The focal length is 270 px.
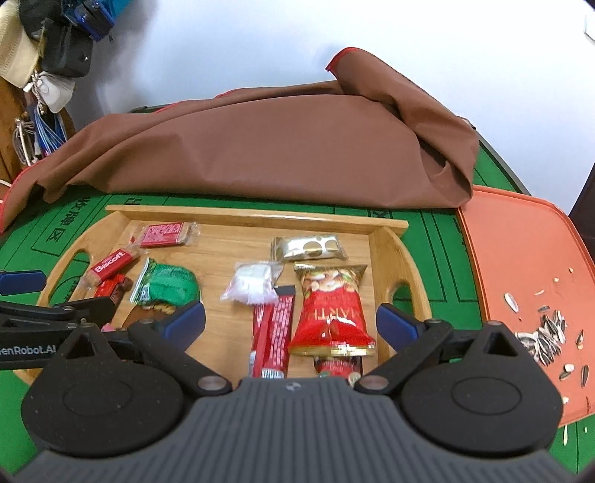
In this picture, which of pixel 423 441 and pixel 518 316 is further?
pixel 518 316

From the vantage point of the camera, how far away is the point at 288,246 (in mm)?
266

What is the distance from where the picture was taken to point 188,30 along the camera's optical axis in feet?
2.064

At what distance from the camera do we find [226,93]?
2.052ft

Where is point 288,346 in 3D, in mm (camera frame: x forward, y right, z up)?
(194, -4, -81)

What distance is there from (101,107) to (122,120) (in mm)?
721

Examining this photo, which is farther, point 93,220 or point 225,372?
point 93,220

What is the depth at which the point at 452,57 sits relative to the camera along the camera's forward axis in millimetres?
582

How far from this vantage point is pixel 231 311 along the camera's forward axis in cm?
23.1

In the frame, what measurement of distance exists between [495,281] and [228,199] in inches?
13.71

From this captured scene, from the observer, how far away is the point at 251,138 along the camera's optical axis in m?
0.359

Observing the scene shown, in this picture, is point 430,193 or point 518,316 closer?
point 518,316

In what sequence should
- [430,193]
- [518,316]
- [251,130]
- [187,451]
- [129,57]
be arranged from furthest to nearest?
[129,57]
[251,130]
[430,193]
[518,316]
[187,451]

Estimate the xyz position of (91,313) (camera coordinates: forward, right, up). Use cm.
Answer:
(13.7, -12.8, -4.8)

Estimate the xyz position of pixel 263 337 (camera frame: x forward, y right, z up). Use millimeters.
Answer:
(200, -22, -77)

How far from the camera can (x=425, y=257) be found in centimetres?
28.7

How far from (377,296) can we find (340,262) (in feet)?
0.167

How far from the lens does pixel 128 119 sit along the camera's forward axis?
385mm

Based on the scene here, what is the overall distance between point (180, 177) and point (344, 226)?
0.221m

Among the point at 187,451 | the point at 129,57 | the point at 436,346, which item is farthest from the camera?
the point at 129,57

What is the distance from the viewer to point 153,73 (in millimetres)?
734

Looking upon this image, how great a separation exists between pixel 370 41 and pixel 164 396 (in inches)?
33.14

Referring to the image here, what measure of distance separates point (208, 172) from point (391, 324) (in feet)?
0.982
